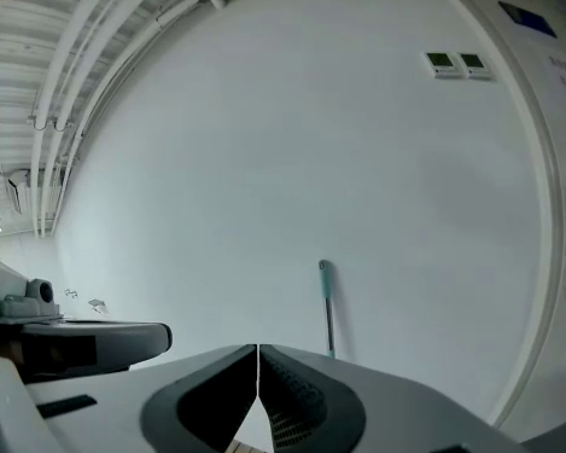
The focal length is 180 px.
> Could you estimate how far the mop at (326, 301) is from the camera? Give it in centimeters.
about 45.3 centimetres
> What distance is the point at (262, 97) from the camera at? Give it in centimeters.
about 52.7 centimetres
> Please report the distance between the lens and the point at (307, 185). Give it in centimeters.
about 49.0 centimetres
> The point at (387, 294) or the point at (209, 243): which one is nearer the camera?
the point at (387, 294)
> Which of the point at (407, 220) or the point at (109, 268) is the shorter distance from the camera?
the point at (407, 220)
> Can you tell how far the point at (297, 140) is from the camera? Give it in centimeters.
about 49.5 centimetres
